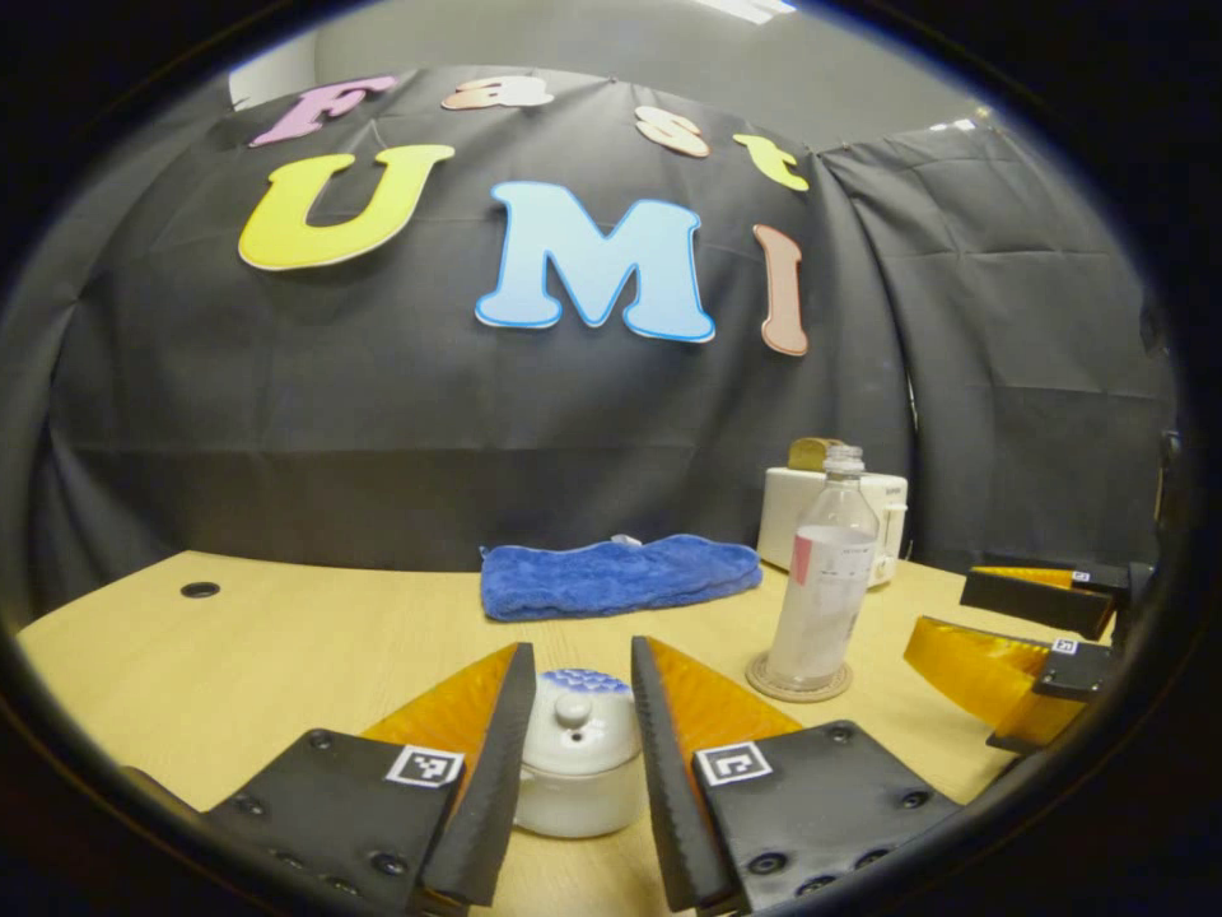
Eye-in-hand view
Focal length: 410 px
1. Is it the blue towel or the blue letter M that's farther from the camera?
the blue letter M
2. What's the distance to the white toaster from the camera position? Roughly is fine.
568 mm
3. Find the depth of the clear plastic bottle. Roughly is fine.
226 mm
